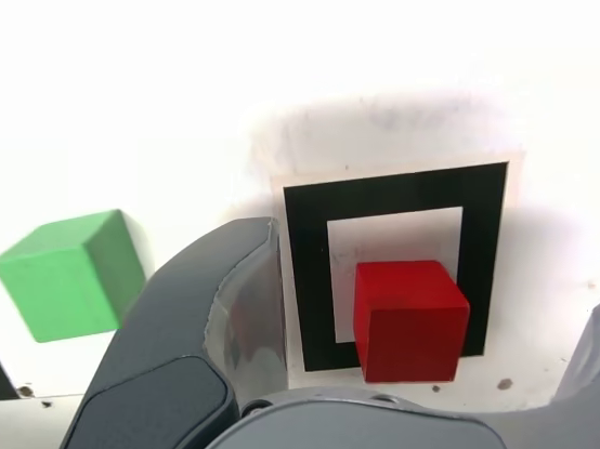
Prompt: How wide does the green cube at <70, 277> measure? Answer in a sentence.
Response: For the green cube at <70, 277>, the width is 5.4 cm.

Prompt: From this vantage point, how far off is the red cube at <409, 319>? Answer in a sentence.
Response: The range from the camera to the red cube at <409, 319> is 16.7 cm.

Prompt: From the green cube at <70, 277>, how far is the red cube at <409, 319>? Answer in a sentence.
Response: A straight line from the green cube at <70, 277> to the red cube at <409, 319> would be 13.4 cm long.

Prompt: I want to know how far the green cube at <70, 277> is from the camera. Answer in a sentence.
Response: The distance between the lens and the green cube at <70, 277> is 16.3 cm.

